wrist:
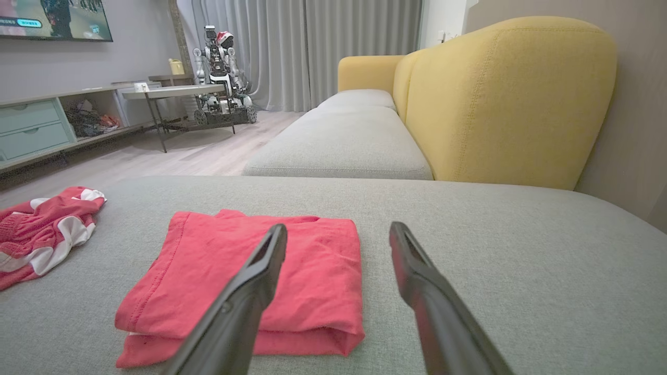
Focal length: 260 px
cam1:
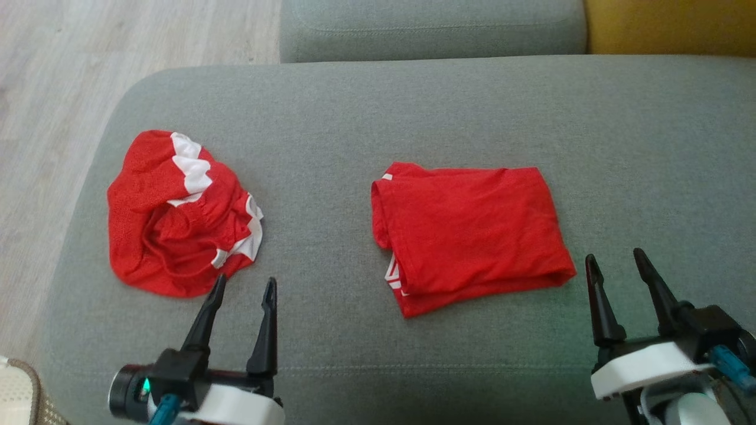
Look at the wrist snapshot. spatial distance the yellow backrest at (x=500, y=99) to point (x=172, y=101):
3.66 metres
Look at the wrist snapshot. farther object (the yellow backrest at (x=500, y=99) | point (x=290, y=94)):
Point (x=290, y=94)
